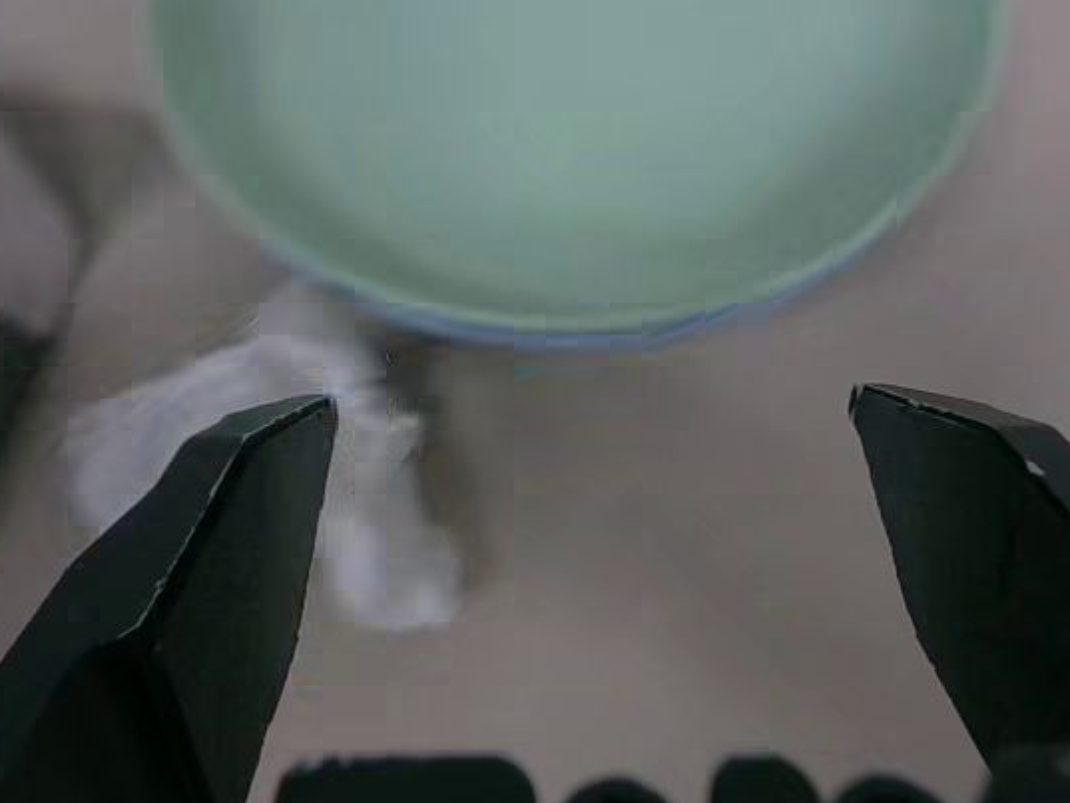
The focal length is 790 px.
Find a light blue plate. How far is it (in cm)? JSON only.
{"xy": [535, 331], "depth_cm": 14.2}
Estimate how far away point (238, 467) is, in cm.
7.3
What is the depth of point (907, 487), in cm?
8.9
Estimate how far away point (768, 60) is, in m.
0.192
